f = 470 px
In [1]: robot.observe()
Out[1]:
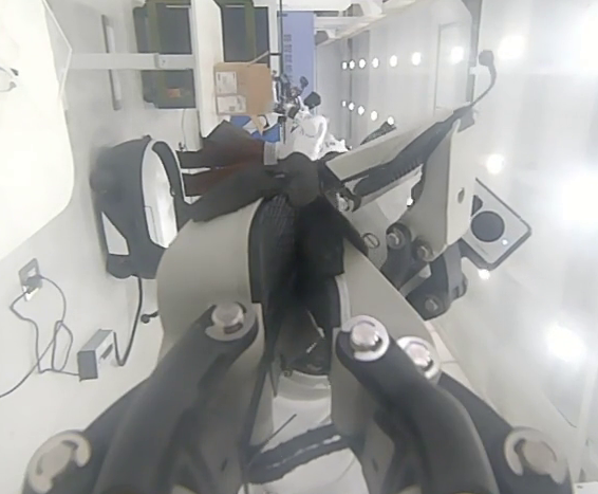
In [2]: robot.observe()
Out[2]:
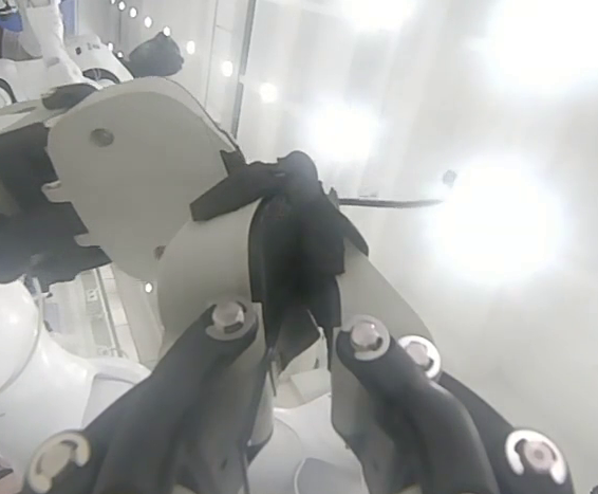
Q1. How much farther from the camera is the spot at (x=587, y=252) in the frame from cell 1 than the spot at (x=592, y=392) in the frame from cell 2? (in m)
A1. 0.72 m

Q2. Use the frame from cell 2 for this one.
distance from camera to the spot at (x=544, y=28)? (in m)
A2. 3.77 m

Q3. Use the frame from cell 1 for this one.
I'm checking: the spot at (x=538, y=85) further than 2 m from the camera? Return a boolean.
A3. true

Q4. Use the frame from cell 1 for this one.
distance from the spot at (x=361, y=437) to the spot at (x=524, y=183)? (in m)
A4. 6.26 m

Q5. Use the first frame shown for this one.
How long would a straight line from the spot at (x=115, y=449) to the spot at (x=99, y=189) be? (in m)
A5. 2.30 m

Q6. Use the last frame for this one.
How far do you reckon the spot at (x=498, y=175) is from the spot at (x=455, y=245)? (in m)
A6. 0.86 m

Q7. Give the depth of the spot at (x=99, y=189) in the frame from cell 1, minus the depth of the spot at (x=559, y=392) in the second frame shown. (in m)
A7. -2.27 m

